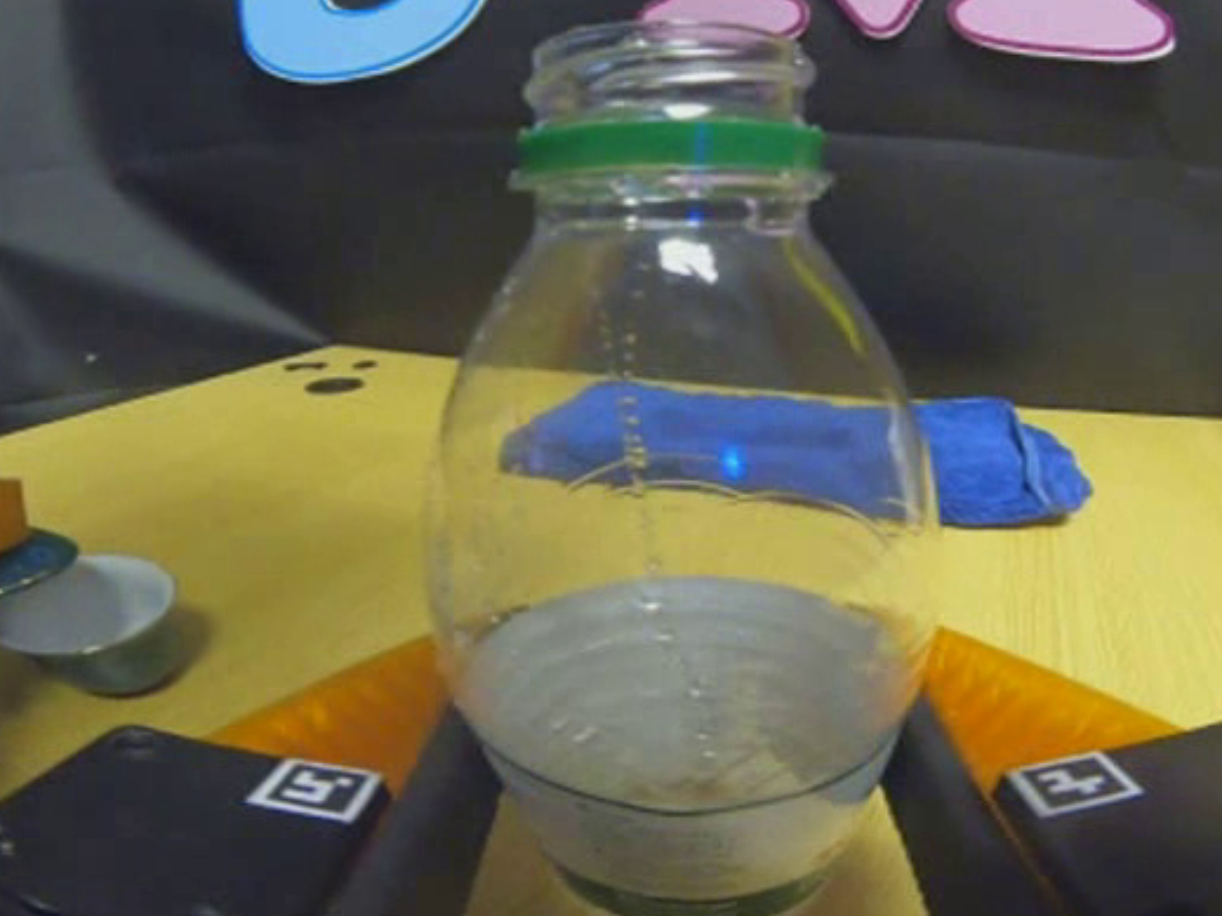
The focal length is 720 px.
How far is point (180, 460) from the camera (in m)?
0.412
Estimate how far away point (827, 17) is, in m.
0.436
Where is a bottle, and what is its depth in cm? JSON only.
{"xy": [686, 526], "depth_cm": 7.6}
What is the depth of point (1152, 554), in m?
0.307
